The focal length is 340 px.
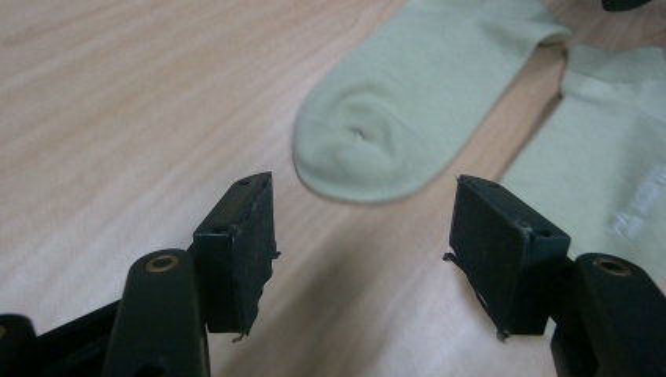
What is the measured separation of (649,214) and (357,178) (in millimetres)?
135

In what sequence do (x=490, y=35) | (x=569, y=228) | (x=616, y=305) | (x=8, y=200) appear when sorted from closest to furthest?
1. (x=616, y=305)
2. (x=8, y=200)
3. (x=569, y=228)
4. (x=490, y=35)

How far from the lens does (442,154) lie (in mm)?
168

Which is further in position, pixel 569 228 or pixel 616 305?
pixel 569 228

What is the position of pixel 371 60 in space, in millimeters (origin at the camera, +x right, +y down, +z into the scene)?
(21, -70, 185)

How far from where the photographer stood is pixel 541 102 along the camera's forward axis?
18.8 centimetres

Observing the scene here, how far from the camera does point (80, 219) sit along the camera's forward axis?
0.447 feet

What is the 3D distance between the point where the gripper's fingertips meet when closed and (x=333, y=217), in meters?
0.037

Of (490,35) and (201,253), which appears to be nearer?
(201,253)

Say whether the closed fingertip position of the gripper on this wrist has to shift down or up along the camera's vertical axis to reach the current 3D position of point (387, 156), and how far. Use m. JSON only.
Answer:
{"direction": "up", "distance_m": 0.023}

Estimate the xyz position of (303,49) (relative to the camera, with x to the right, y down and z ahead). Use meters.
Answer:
(-0.016, -0.075, 0.182)

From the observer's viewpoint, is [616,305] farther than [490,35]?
No

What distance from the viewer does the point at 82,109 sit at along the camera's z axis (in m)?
0.154

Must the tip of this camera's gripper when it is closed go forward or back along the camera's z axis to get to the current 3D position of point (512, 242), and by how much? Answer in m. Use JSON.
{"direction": "back", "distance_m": 0.039}

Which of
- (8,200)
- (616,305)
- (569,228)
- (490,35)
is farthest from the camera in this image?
(490,35)

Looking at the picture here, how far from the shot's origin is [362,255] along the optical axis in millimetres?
144

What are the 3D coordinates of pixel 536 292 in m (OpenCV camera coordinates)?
(0.044, 0.023, 0.074)

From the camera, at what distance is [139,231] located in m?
0.137

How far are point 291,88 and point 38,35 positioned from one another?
126 millimetres

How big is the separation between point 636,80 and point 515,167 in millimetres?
96

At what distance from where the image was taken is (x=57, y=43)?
0.166 meters

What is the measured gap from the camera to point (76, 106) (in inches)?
6.09

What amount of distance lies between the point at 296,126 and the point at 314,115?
0.011 meters

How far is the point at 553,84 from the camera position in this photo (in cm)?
19.5

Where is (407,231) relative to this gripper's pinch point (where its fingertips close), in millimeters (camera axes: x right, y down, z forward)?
(23, 11, 37)

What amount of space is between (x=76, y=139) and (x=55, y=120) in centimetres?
1.4

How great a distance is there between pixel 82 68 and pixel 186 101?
0.173ft
